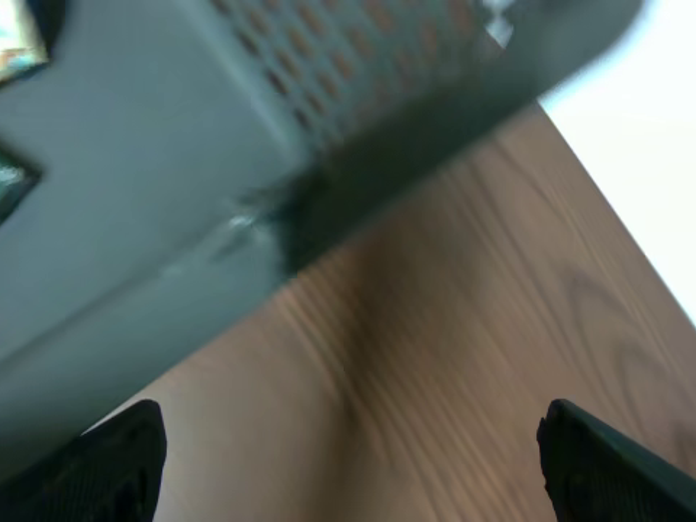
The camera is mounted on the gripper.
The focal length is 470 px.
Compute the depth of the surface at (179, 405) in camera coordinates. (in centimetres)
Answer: 32.6 centimetres
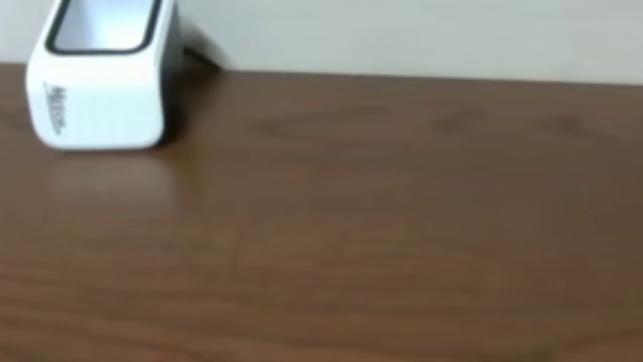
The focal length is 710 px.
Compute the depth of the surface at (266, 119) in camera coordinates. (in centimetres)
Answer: 54.1 centimetres
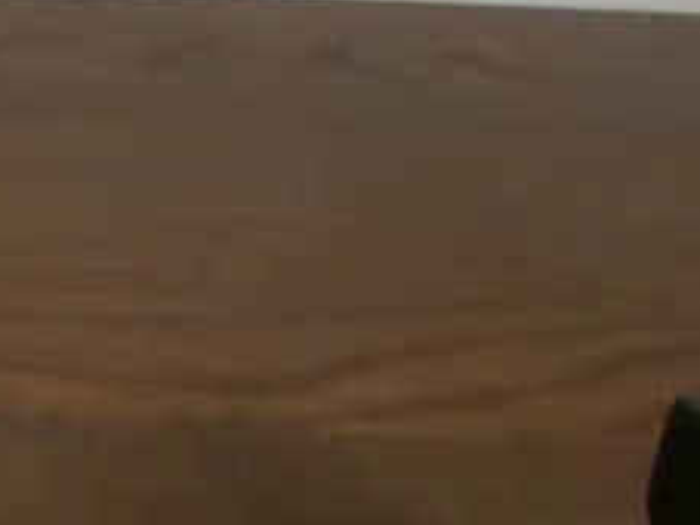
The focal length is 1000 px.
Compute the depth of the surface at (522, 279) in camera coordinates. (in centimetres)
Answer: 41.1 centimetres
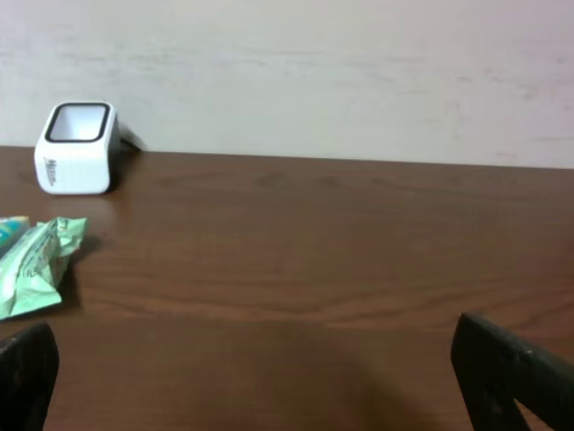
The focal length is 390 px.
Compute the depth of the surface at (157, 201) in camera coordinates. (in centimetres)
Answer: 46.1 centimetres
